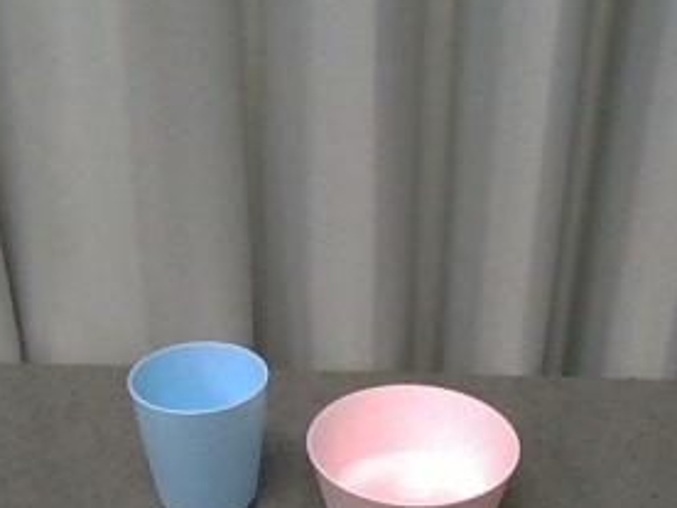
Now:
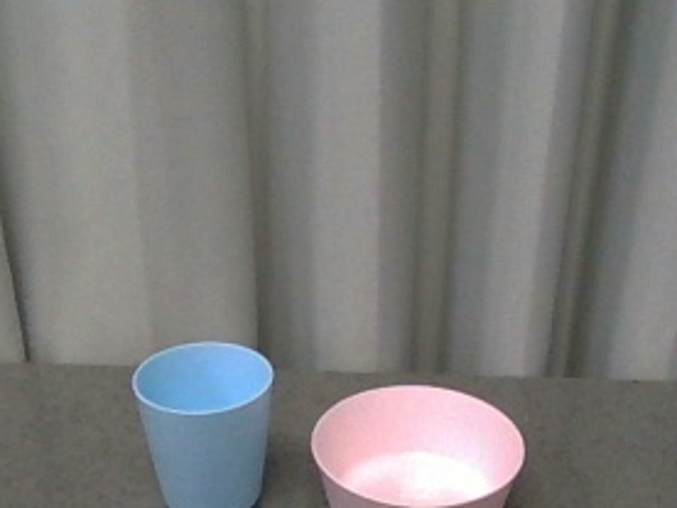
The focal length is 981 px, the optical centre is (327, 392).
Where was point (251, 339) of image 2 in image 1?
[246, 339]
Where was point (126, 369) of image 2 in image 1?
[122, 369]
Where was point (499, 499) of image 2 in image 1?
[494, 498]
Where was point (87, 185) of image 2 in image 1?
[82, 185]
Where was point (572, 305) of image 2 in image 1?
[568, 304]
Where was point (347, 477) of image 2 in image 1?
[342, 476]
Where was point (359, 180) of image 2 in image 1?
[354, 179]
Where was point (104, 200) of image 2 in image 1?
[99, 200]
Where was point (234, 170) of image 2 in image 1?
[229, 170]
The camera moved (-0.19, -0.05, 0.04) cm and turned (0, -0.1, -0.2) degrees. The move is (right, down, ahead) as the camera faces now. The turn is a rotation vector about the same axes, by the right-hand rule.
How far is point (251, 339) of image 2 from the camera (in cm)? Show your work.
Same point in image 1: (246, 339)
Lens distortion: small
With the camera's turn undone = (246, 339) rotated by (0, 0.1, 0.2) degrees = (248, 339)
Disparity in x = 248 - 251 = -3 px, too small to triangulate
Depth by eye: about 71.9 cm
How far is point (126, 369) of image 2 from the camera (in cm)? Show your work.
Same point in image 1: (122, 369)
Lens distortion: small
With the camera's turn undone = (122, 369) rotated by (0, 0.1, 0.2) degrees = (124, 368)
Disparity in x = 124 - 126 = -2 px, too small to triangulate
Depth by eye: about 71.8 cm
